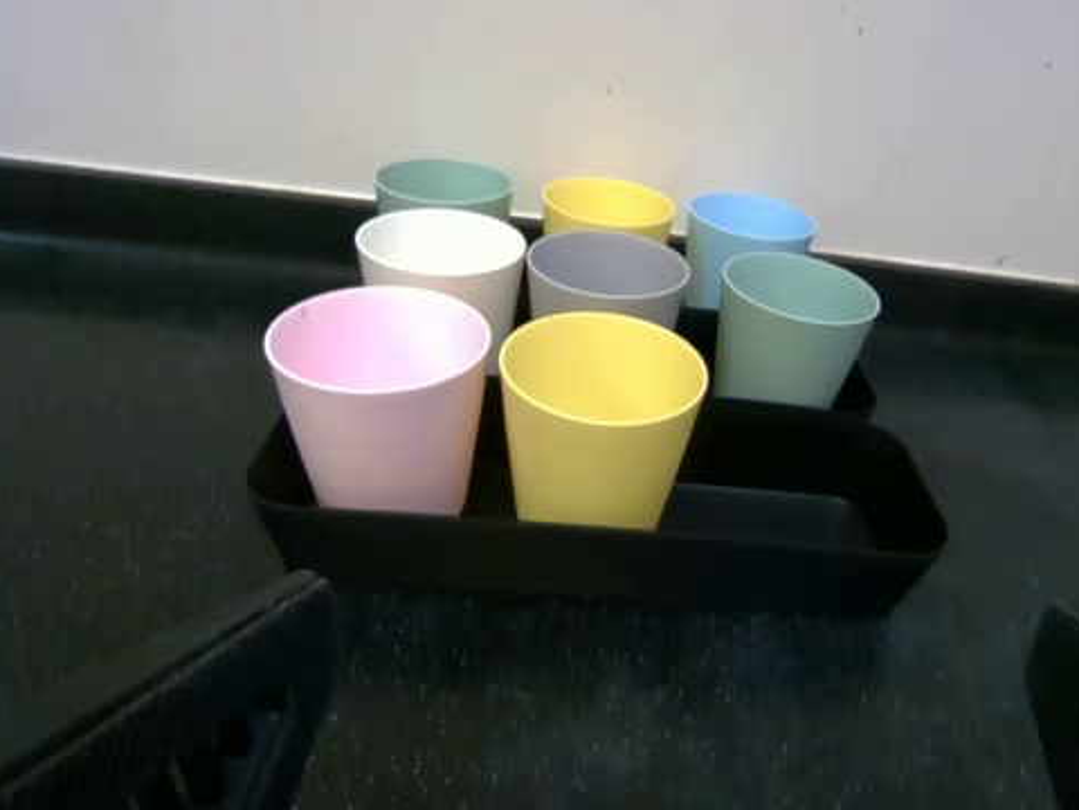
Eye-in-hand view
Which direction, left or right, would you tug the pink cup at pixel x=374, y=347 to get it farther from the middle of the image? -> Left.
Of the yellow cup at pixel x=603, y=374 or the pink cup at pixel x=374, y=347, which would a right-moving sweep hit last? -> The yellow cup.
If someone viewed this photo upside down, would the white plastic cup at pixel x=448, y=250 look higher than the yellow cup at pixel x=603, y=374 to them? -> No.
